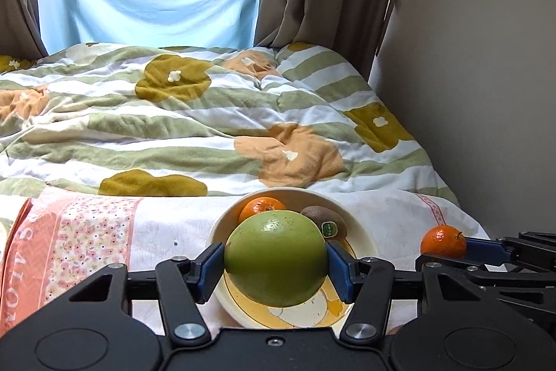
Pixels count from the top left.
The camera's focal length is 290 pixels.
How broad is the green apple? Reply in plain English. I'd put it at 4.8 cm.
